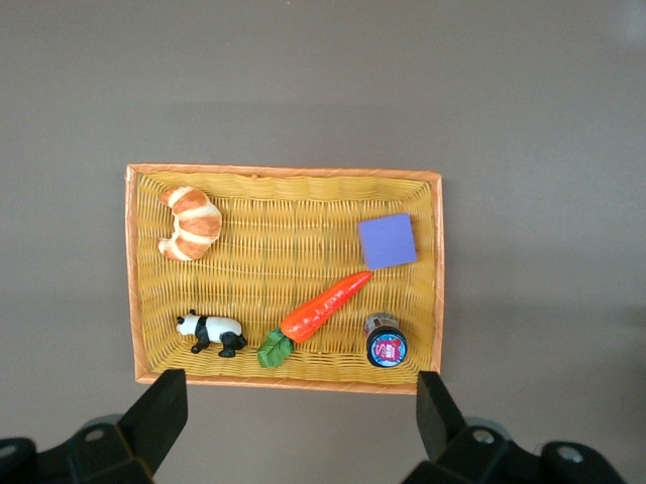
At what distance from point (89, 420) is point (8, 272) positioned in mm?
248

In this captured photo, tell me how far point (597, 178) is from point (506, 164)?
12.7cm

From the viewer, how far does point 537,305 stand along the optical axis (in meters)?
0.55

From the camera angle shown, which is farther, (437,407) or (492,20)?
(492,20)

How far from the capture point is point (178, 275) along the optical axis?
55.1 cm

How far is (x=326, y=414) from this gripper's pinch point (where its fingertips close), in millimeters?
448

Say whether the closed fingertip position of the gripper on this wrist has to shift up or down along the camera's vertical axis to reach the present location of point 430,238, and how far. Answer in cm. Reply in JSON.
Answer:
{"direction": "up", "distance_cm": 7.2}

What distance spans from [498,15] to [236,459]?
2.399 feet

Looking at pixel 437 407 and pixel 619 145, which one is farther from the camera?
pixel 619 145

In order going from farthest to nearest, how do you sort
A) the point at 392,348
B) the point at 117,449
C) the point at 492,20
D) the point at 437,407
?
1. the point at 492,20
2. the point at 392,348
3. the point at 437,407
4. the point at 117,449

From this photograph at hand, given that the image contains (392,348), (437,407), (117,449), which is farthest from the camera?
(392,348)

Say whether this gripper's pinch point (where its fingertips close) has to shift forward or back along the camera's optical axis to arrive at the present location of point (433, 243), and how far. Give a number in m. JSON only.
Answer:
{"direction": "forward", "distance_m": 0.323}

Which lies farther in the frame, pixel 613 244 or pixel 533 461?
pixel 613 244

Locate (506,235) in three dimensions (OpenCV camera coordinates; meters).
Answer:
(0.251, -0.015, 0.544)

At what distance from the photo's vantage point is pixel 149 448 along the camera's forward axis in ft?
0.39

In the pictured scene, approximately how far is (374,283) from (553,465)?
45.3cm

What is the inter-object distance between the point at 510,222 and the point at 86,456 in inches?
21.82

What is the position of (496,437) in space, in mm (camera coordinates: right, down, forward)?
(45, 51, 103)

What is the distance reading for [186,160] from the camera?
21.58 inches

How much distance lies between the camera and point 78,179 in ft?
1.81

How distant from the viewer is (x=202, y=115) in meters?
0.54

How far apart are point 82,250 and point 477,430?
1.978ft

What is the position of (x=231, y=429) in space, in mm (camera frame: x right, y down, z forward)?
(-140, 271, 577)

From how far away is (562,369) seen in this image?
1.829ft

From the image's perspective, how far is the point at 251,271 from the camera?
1.813ft

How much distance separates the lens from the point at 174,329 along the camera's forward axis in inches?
21.67

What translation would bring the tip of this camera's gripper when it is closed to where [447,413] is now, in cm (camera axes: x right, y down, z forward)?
(4.7, -1.1, -4.7)
